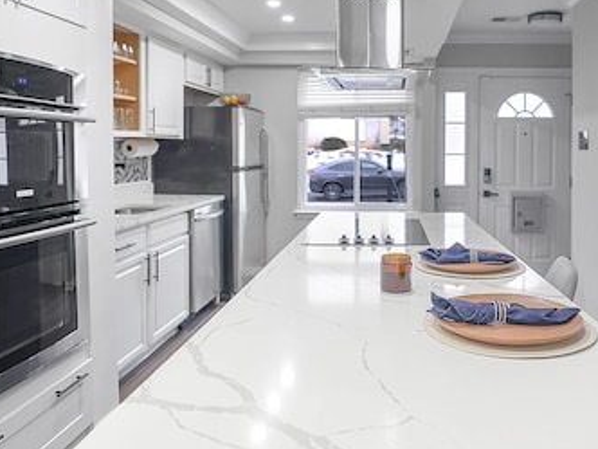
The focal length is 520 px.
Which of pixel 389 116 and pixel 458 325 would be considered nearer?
pixel 458 325

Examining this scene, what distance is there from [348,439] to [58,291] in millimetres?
1805

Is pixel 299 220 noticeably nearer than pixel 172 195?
No

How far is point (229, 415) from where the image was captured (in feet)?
2.87

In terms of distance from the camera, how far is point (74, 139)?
229 centimetres

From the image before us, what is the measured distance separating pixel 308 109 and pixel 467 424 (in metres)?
4.68

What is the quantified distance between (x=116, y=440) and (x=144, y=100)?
320cm

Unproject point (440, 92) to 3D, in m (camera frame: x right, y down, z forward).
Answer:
(1.42, -1.32, 4.96)

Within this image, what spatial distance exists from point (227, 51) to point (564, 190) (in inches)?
139

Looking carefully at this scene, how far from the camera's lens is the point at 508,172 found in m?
4.93

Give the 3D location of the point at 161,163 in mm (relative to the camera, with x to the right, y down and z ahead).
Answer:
(-1124, -539, 4608)

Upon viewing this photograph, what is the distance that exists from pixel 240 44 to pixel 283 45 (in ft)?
1.41

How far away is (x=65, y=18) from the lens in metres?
2.24

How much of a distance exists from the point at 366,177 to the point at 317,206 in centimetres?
59

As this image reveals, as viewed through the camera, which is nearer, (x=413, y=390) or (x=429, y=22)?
(x=413, y=390)

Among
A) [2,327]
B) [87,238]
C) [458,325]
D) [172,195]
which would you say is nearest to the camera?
[458,325]

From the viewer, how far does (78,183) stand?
235cm

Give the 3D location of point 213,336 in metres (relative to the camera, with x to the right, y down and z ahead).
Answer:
(-0.18, 0.24, 1.22)

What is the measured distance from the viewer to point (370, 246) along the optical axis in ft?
7.27

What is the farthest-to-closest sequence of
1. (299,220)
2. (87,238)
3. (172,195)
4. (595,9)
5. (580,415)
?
(299,220)
(172,195)
(595,9)
(87,238)
(580,415)

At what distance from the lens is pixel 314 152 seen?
5422 millimetres

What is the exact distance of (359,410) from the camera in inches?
33.9

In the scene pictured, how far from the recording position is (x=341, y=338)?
1174 mm
